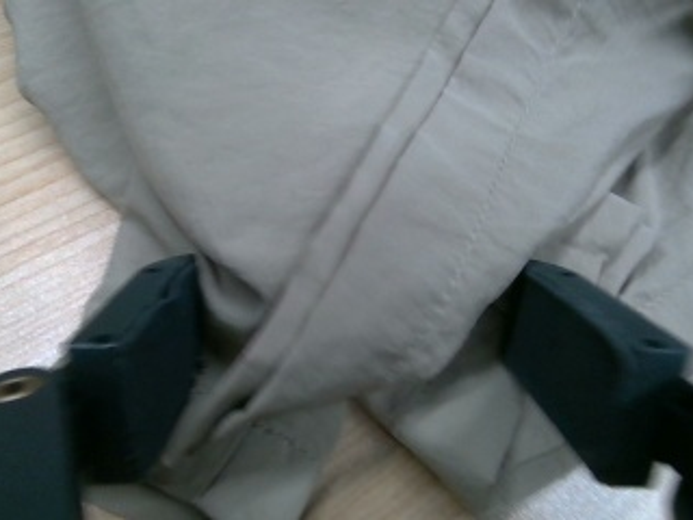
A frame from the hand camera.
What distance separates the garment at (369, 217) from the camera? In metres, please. 0.09 metres, roughly.
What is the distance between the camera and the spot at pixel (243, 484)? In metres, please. 0.08 metres or so.
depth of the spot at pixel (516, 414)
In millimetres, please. Maybe 91 millimetres.
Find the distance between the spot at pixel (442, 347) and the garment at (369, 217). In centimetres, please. 3 centimetres
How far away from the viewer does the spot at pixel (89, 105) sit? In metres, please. 0.11 metres.
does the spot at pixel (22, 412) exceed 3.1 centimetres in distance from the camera Yes.
